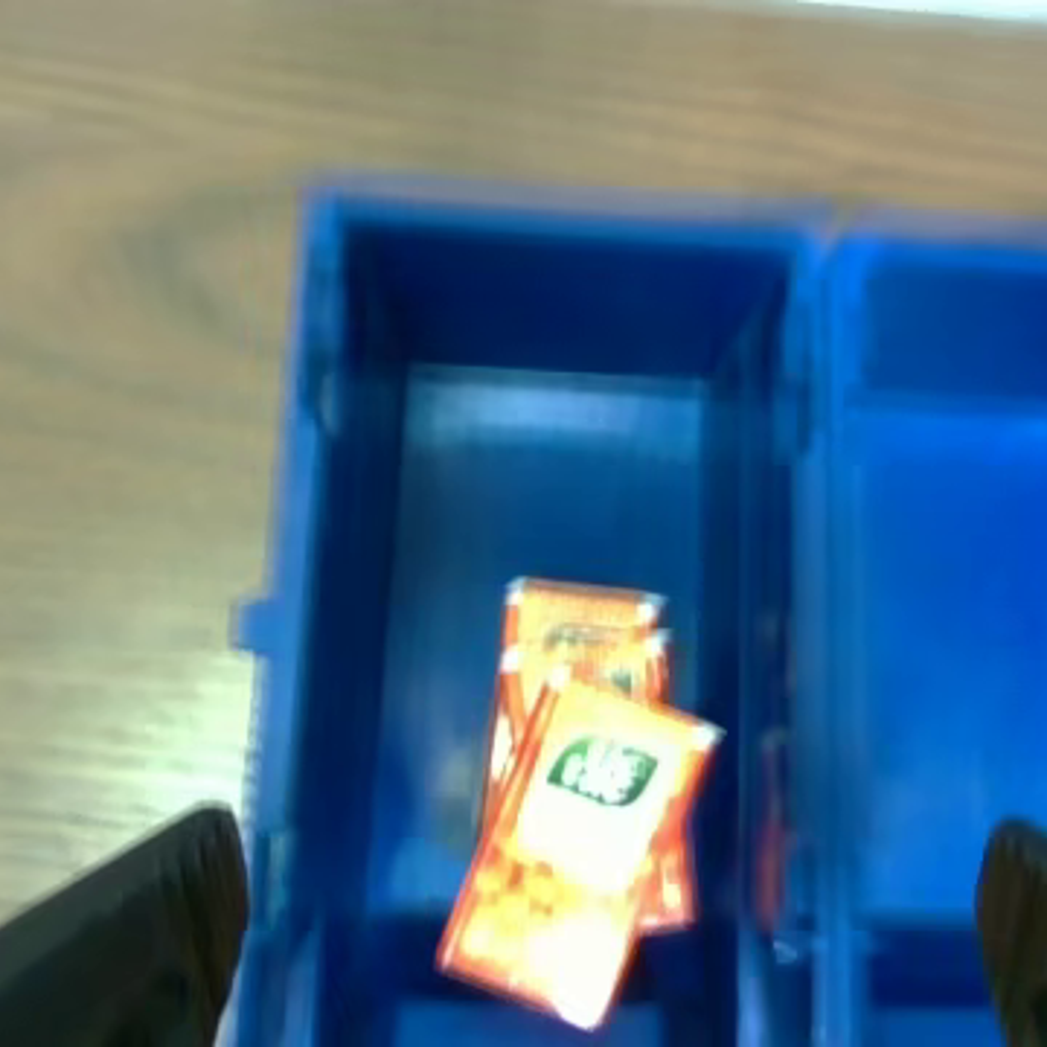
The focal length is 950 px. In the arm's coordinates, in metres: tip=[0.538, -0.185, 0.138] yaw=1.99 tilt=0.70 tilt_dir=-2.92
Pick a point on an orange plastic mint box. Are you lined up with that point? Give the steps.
Orange plastic mint box: at (600, 789)
Going straight down, the gripper lands at: (547, 805)
Offset right in the picture: about 0.010 m
Offset up in the picture: about 0.003 m
Picture right, in the arm's axes = (cos(yaw), sin(yaw)) = (cos(1.99), sin(1.99)) = (-0.407, 0.913)
Picture up, in the arm's axes = (-sin(yaw), cos(yaw)) = (-0.913, -0.407)
Move = offset right * picture right + offset up * picture up = 0.010 * (-0.407, 0.913) + 0.003 * (-0.913, -0.407) = (-0.007, 0.008) m
Goal = tip + move = (0.538, -0.185) + (-0.007, 0.008) = (0.531, -0.177) m
Distance to move = sqrt((-0.007)^2 + 0.008^2) = 0.011 m
Lined up (within 0.02 m)? 0.011 < 0.02, so yes
